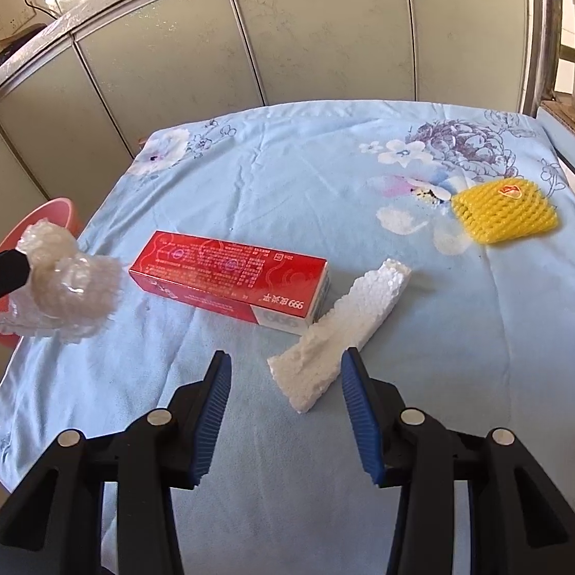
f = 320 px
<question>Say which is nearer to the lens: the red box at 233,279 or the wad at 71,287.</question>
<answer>wad</answer>
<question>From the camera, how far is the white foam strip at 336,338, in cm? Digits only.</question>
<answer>16.3</answer>
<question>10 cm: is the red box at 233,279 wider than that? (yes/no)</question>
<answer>No.</answer>
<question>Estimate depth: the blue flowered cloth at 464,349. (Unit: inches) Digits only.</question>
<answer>6.1</answer>
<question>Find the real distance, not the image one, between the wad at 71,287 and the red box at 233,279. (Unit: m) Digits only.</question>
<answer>0.098</answer>
